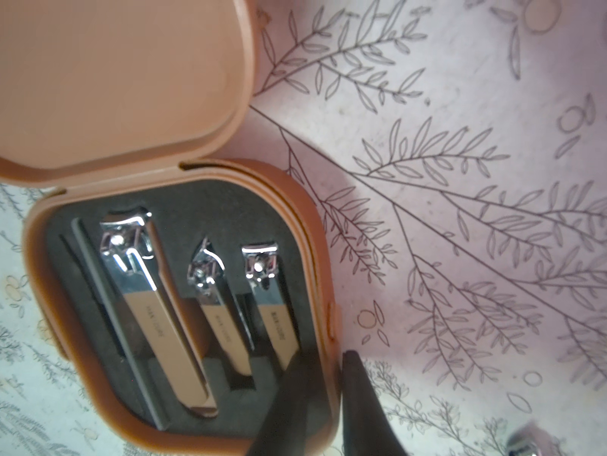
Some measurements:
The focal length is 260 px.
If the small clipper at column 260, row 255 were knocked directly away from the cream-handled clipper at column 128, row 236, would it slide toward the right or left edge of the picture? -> right
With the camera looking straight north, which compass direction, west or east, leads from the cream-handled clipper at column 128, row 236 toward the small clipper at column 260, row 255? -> east
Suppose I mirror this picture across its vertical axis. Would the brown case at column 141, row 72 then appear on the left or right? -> right
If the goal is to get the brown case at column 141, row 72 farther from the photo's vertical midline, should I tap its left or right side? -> right
